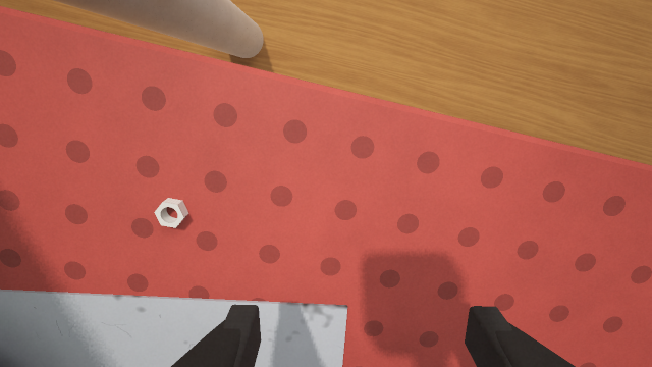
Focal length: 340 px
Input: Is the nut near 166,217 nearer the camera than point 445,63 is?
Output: Yes
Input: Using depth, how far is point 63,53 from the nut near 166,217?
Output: 6.6 cm
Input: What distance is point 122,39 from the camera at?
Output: 11.5 cm, roughly.
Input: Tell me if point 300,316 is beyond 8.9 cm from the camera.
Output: Yes
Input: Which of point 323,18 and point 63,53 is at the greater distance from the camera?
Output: Point 323,18 is the farther one.
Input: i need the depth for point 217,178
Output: Maybe 12.8 cm.
